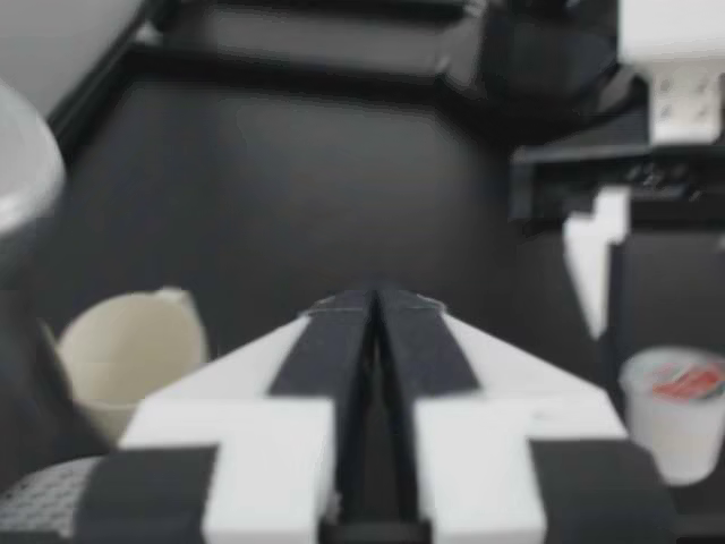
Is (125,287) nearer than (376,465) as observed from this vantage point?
No

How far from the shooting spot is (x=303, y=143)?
62.7cm

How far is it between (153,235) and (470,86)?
299mm

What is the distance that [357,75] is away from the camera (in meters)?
0.666

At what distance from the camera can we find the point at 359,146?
62.5 centimetres

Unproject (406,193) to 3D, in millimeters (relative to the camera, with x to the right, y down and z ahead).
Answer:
(17, -61, 586)

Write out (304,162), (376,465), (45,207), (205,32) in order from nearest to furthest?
(45,207) < (376,465) < (304,162) < (205,32)

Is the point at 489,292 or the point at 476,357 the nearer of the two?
the point at 476,357

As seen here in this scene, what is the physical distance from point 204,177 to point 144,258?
0.314 ft

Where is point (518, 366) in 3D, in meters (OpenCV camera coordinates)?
(0.014, 0.011, 0.077)

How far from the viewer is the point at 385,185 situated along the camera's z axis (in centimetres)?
59.3

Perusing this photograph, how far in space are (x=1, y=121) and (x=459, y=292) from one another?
364 mm

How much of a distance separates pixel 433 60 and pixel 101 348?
1.411 feet

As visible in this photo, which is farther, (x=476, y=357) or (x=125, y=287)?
(x=125, y=287)

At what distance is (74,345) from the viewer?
16.05 inches

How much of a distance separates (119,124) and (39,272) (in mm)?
175

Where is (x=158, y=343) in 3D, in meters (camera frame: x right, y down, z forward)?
(-0.134, 0.045, 0.426)

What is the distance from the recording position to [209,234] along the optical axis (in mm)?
555

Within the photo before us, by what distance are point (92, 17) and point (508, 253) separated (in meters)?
0.419

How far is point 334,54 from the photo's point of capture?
706mm

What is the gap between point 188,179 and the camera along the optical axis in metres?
0.596

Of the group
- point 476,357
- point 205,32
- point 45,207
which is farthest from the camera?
point 205,32

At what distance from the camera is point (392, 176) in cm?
59.9
